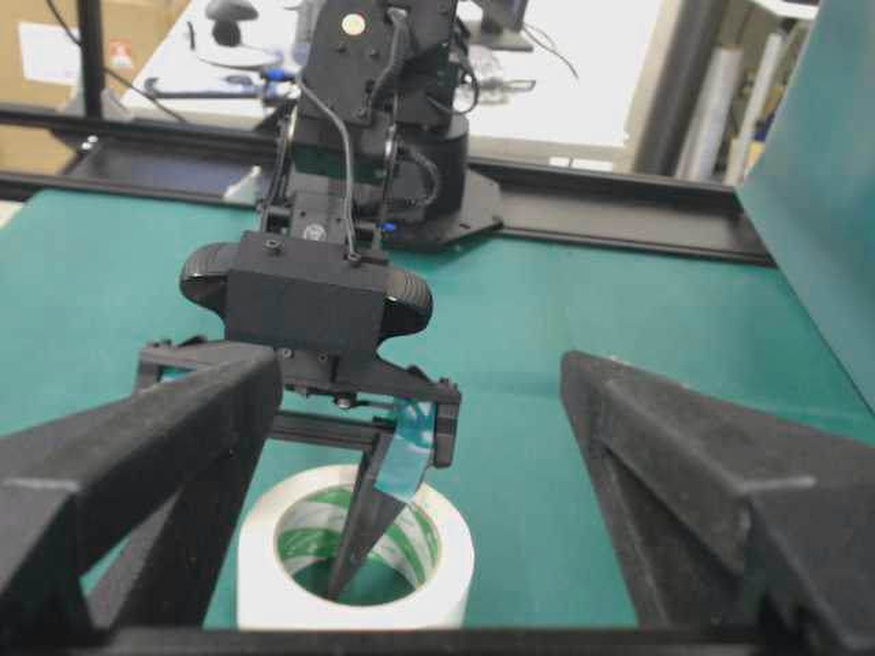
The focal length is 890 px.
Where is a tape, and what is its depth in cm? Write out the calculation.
Position in the image: (293, 526)
Endpoints: (239, 548), (472, 548)
Apparent size = 472 − 239 = 233 px
Actual size ≈ 9.9 cm
Depth = focal length × actual size / apparent size = 890 × 9.9 / 233 = 37.8 cm
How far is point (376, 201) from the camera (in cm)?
39.8
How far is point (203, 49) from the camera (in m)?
1.366
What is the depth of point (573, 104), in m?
1.380
